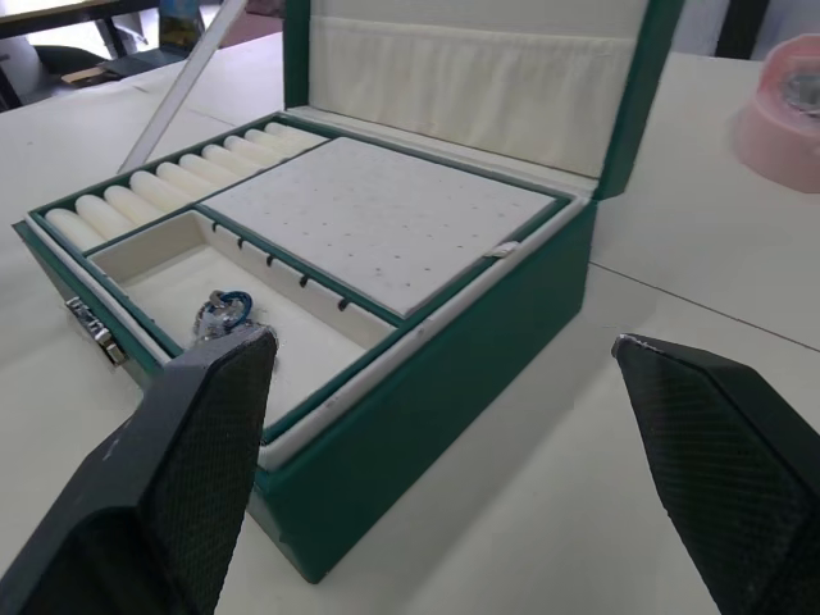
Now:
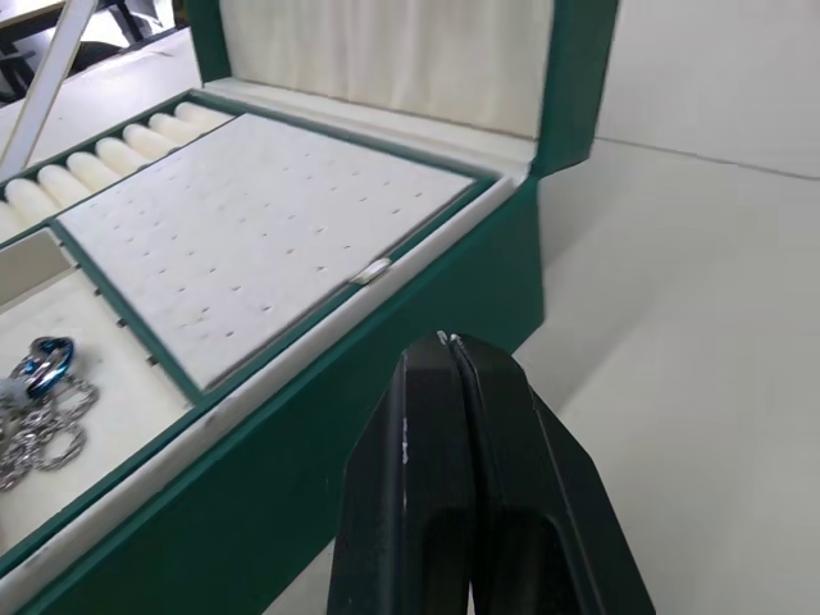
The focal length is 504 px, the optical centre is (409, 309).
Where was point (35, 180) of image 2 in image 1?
[154, 173]
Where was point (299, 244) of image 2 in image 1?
[433, 231]
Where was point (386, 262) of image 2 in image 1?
[515, 243]
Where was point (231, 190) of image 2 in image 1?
[356, 192]
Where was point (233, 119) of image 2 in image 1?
[330, 140]
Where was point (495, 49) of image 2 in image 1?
[563, 109]
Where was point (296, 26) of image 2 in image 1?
[385, 73]
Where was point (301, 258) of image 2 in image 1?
[439, 241]
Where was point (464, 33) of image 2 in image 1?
[538, 95]
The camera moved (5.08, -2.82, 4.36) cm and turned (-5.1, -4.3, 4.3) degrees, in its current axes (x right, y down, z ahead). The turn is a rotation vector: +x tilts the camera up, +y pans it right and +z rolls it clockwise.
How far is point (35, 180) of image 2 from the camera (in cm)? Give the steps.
In image 1: (154, 173)
Lens distortion: small
With the camera's turn undone = (154, 173) rotated by (5.1, 4.3, -4.3) degrees = (183, 148)
Disparity in x = 183 - 35 = 148 px
Pixels from centre = 183 - 409 = -226 px
Depth = (focal length · move right - pixels from centre · move ahead) / disparity = (504 · 5.08 - (-226) · 4.36) / 148 = (2560.32 - (-985.36)) / 148 = 3545.68 / 148 = 24.0 cm
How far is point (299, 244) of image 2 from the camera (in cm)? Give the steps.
In image 1: (433, 231)
Lens distortion: small
With the camera's turn undone = (433, 231) rotated by (5.1, 4.3, -4.3) degrees = (464, 181)
Disparity in x = 464 - 299 = 165 px
Pixels from centre = 464 - 409 = 55 px
Depth = (focal length · move right - pixels from centre · move ahead) / disparity = (504 · 5.08 - 55 · 4.36) / 165 = (2560.32 - 239.8) / 165 = 2320.52 / 165 = 14.1 cm
